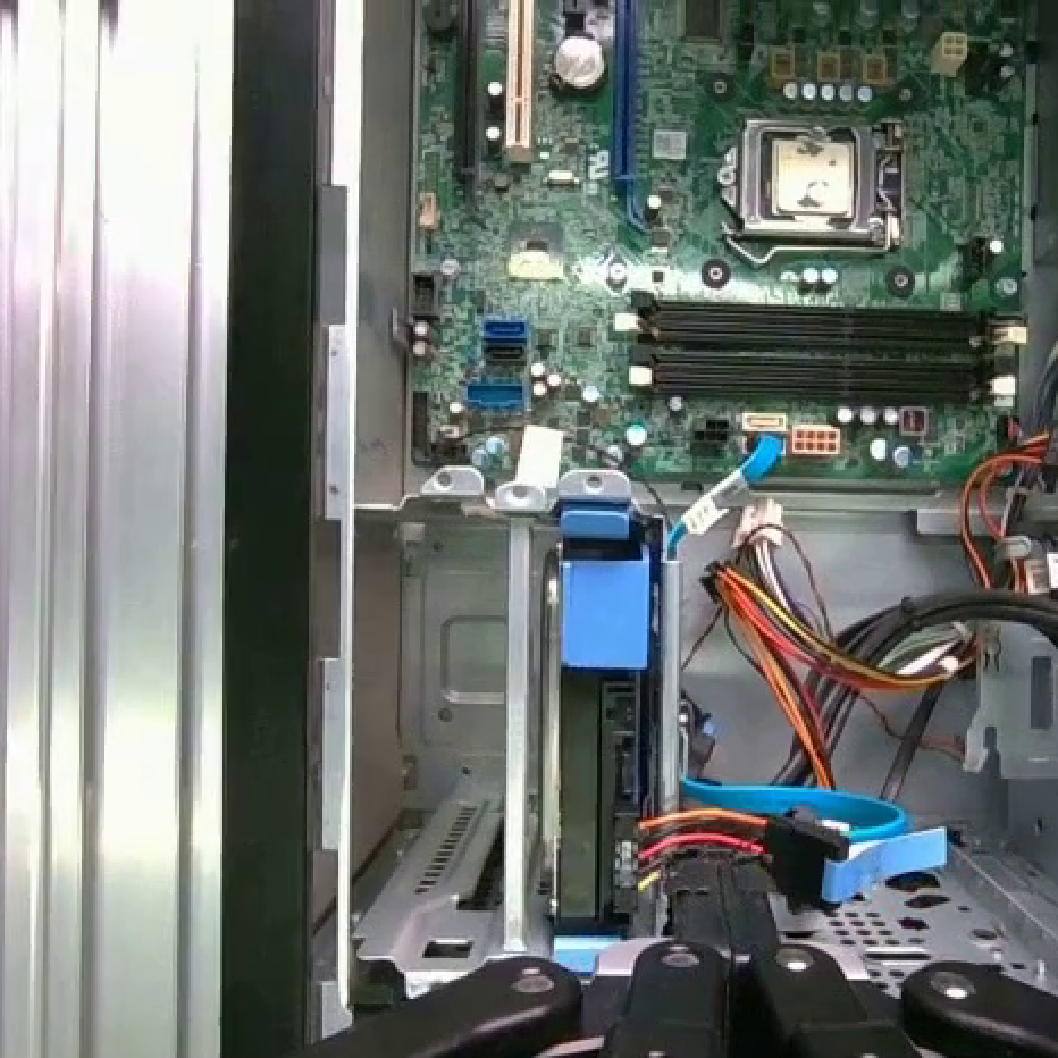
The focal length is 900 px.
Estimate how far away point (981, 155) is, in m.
0.371
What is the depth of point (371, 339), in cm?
32.0
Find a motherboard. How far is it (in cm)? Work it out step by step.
Location: (711, 225)
Endpoints: (413, 234), (1020, 245)
Apparent size = sqrt((1020 - 413)^2 + (245 - 234)^2) = 607 px
Physical size: about 25.0 cm
Distance from the camera = focal length * physical size / apparent size = 900 * 25.0 / 607 = 37.1 cm
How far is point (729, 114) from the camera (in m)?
0.367
